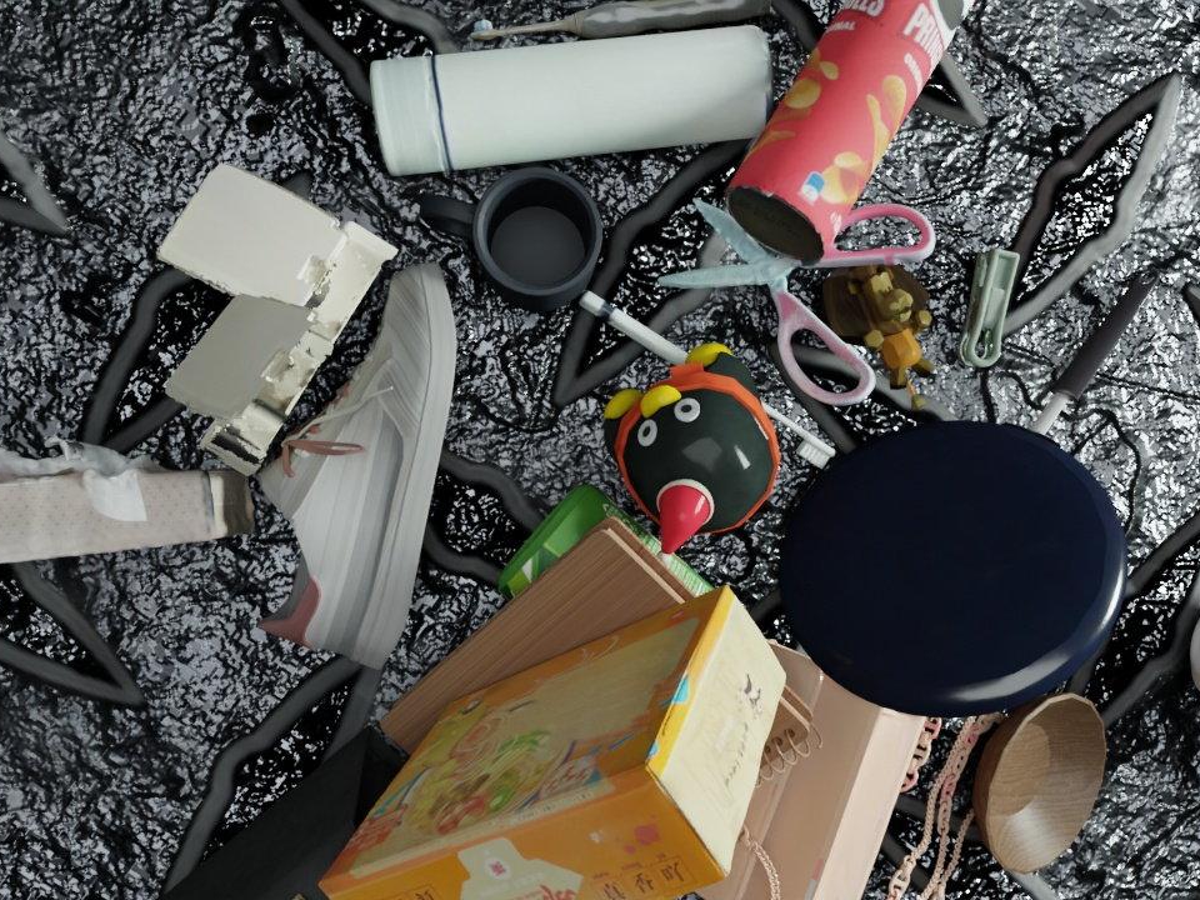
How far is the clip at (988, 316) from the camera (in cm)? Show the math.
Opposite edges: (1000, 248), (975, 368)
Physical size across the line of sight ≈ 7.9 cm
Apparent size = √((1000 − 975)² + (368 − 248)²) = 123 px
Focal length ≈ 1150 px
Distance = focal length × physical size ÷ apparent size = 1150 × 7.9 ÷ 123 = 73.9 cm
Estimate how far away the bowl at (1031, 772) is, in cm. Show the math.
Opposite edges: (1073, 693), (1007, 871)
Physical size across the line of sight ≈ 12.0 cm
Apparent size = √((1073 − 1007)² + (871 − 693)²) = 190 px
Distance = focal length × physical size ÷ apparent size = 1150 × 12.0 ÷ 190 = 72.6 cm
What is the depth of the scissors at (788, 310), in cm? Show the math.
Opposite edges: (658, 279), (873, 371)
Physical size across the line of sight ≈ 14.0 cm
Apparent size = √((873 − 658)² + (371 − 279)²) = 234 px
Distance = focal length × physical size ÷ apparent size = 1150 × 14.0 ÷ 234 = 68.8 cm
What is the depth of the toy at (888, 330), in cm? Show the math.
Opposite edges: (830, 274), (932, 374)
Physical size across the line of sight ≈ 8.8 cm
Apparent size = √((932 − 830)² + (374 − 274)²) = 143 px
Distance = focal length × physical size ÷ apparent size = 1150 × 8.8 ÷ 143 = 70.8 cm
